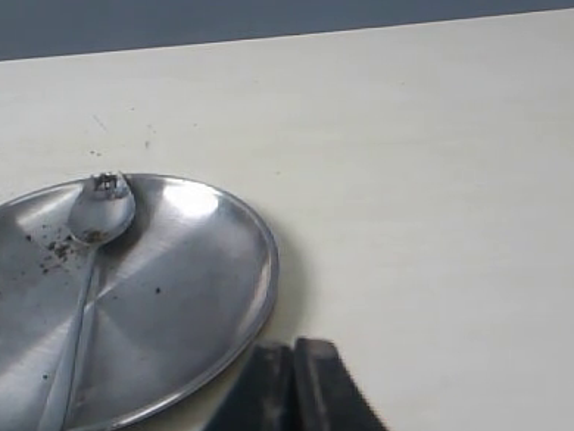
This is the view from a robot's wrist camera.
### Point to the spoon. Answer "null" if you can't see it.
(90, 275)

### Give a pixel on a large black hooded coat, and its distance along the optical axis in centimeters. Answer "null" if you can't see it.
null

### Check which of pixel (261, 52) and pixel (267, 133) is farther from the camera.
Farther: pixel (261, 52)

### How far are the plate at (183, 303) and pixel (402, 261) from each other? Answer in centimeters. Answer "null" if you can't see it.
Somewhere around 12.5 cm.

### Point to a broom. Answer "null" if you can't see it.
null

